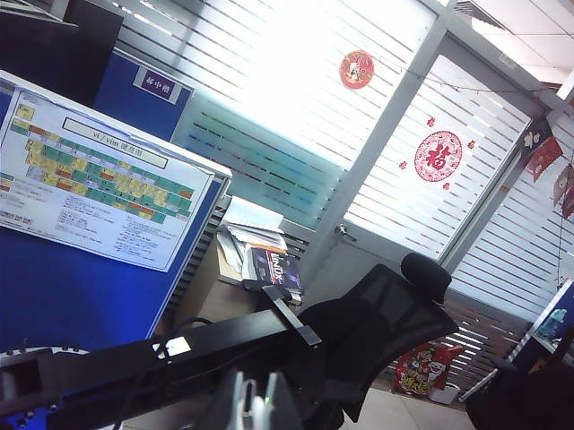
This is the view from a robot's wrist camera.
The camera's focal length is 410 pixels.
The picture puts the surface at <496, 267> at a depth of 2.21 meters.
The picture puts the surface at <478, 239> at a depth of 2.13 meters.
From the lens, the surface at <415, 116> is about 1.88 meters away.
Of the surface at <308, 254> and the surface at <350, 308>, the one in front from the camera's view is the surface at <350, 308>.
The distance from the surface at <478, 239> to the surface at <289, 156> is 1.10 meters.
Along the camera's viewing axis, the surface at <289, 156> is 1.83 meters out.
